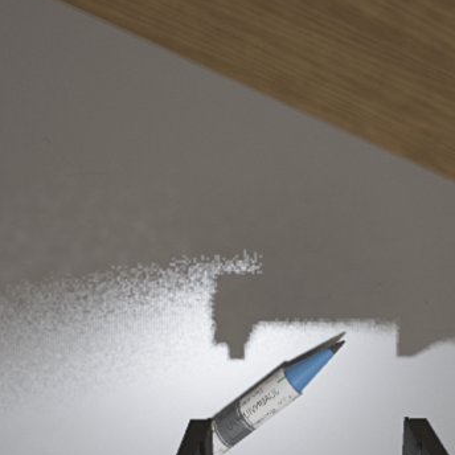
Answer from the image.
Along the tool's pointing axis, how far past the tip is the marker @ (267, 400)? [inches] Round it.
2 inches
Along the viewing direction, how far away is the point at (158, 274)? [inches] Round it.
9 inches
Does the TCP fall short of the point at (1, 40) after 2 inches along its heading? Yes or no?
yes
